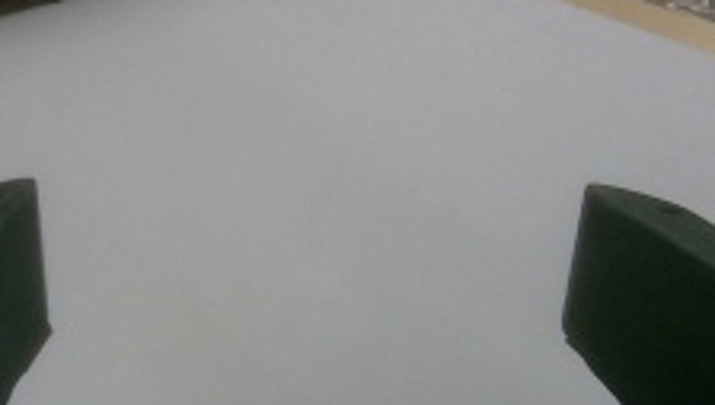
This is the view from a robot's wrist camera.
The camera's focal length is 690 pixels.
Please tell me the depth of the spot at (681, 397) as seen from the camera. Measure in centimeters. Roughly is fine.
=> 9 cm.
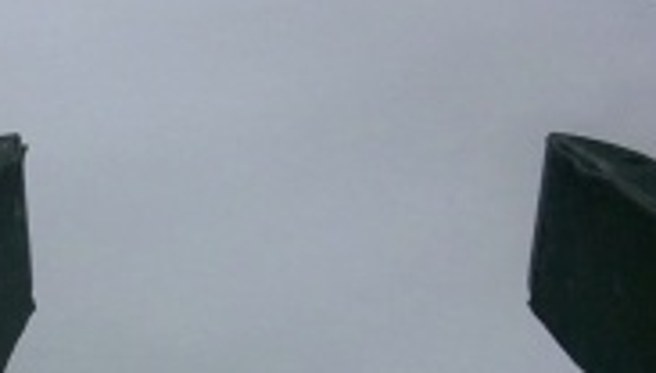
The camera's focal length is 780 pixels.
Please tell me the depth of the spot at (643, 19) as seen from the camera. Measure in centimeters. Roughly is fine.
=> 55 cm.
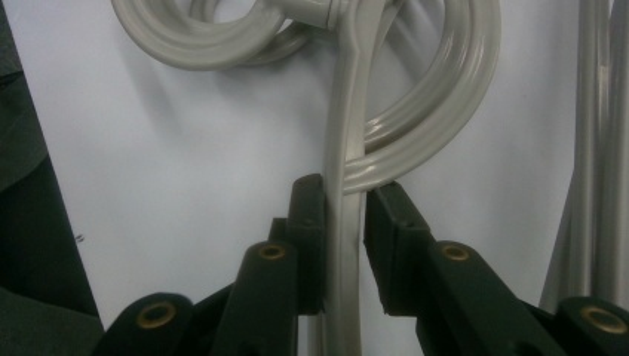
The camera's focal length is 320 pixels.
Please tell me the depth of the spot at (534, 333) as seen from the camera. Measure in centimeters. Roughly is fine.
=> 5 cm.
